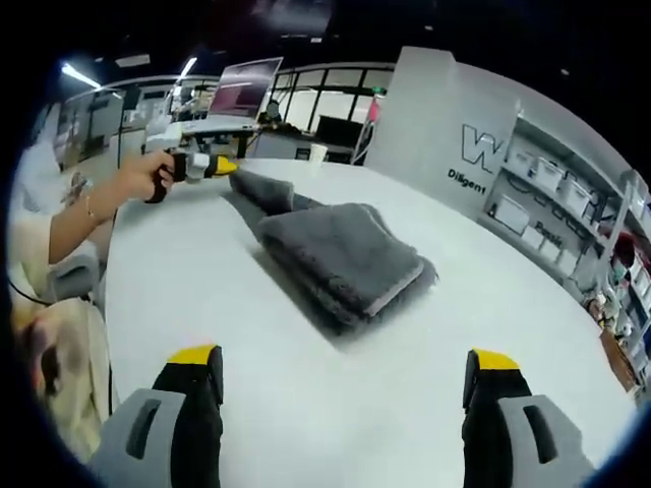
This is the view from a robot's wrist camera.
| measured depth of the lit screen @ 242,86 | 514 millimetres. |
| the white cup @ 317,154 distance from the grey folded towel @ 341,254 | 754 millimetres. |
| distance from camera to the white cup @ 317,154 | 832 millimetres. |
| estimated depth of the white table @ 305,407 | 121 millimetres. |
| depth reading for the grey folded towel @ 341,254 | 211 millimetres. |
